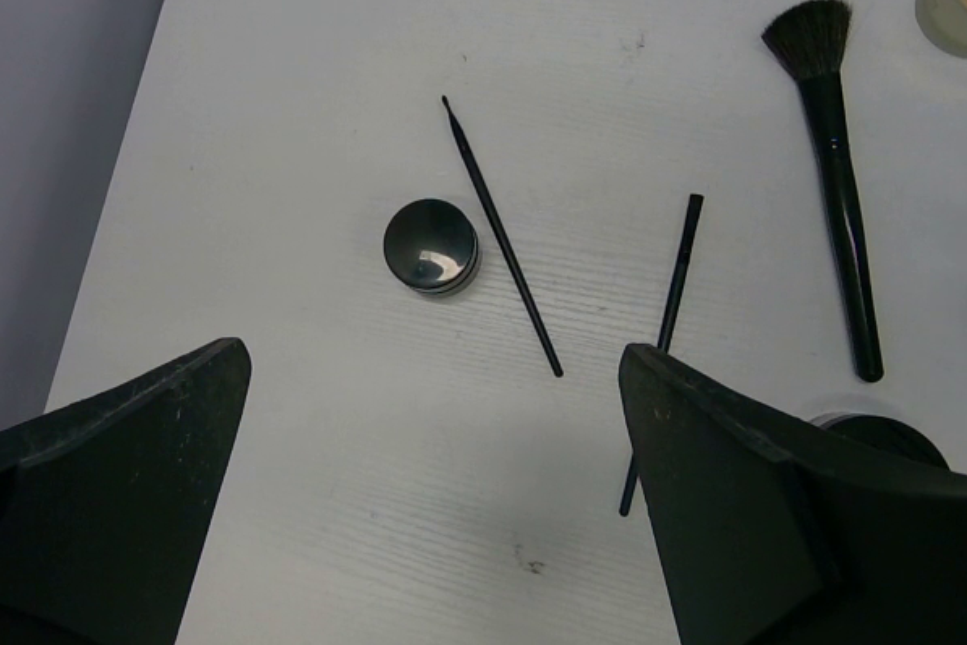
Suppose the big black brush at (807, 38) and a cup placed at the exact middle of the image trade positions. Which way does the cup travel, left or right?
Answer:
right
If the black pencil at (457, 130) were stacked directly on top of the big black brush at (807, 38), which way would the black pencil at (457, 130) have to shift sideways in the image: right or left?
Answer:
right
